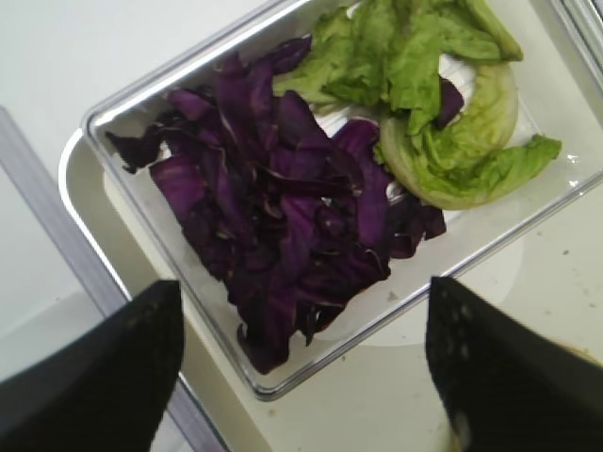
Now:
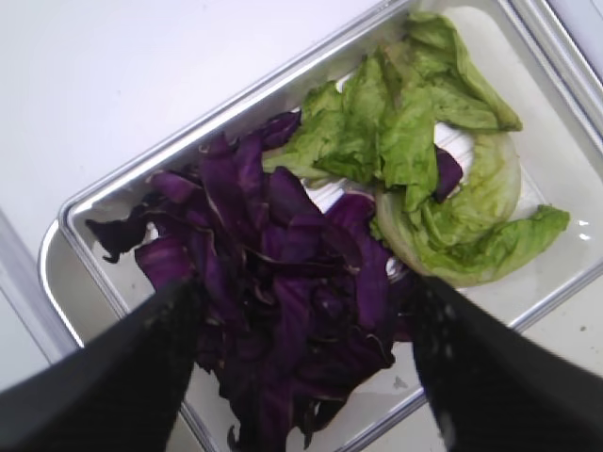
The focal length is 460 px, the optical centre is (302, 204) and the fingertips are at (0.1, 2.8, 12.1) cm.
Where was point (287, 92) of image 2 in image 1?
[299, 17]
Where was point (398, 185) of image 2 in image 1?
[402, 108]
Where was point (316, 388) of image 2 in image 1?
[317, 296]
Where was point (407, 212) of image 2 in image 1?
[409, 135]
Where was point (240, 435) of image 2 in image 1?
[247, 335]
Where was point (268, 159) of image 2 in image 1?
[279, 83]
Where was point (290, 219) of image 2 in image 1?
[298, 141]
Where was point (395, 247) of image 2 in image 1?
[396, 170]
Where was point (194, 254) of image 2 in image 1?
[206, 172]
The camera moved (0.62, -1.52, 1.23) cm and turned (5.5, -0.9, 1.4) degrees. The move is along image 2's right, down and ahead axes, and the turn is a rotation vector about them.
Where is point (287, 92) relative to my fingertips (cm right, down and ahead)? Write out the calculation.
Match in image 1: (299, 17)
Lens distortion: small
Without the rotation = (299, 17) rotated by (-5.5, 0.9, -1.4) degrees = (302, 67)
Shift in y = 67 - 92 = -25 px
Pixels from centre = 67 - 204 = -137 px
Depth = (focal length · move down - pixels from centre · move ahead) / shift = (460 · (-1.52) - (-137) · 1.23) / (-25) = (-699.2 - (-168.51)) / (-25) = -530.69 / (-25) = 21.2 cm
Right of the camera = (x - centre x) · depth / focal length = (287 - 302) · 21.2 / 460 = -0.7 cm
Down from the camera = (y - centre y) · depth / focal length = (92 - 204) · 21.2 / 460 = -5.2 cm
From the fingertips = (right, down, depth) - fingertips = (-0.7, -5.2, 21.2) - (0.1, 2.8, 12.1) = (-0.8, -8.0, 9.1) cm
Between the fingers? no
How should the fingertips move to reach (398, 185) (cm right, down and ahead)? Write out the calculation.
Match in image 1: (402, 108)
Lens distortion: small
Without the rotation = (402, 108) rotated by (-5.5, 0.9, -1.4) degrees = (406, 151)
Shift in y = 151 - 185 = -34 px
Pixels from centre = 151 - 204 = -53 px
Depth = (focal length · move down - pixels from centre · move ahead) / shift = (460 · (-1.52) - (-53) · 1.23) / (-34) = (-699.2 - (-65.19)) / (-34) = -634.01 / (-34) = 18.6 cm
Right of the camera = (x - centre x) · depth / focal length = (398 - 302) · 18.6 / 460 = 3.9 cm
Down from the camera = (y - centre y) · depth / focal length = (185 - 204) · 18.6 / 460 = -0.8 cm
From the fingertips = (right, down, depth) - fingertips = (3.9, -0.8, 18.6) - (0.1, 2.8, 12.1) = (3.8, -3.6, 6.5) cm
Between the fingers? no
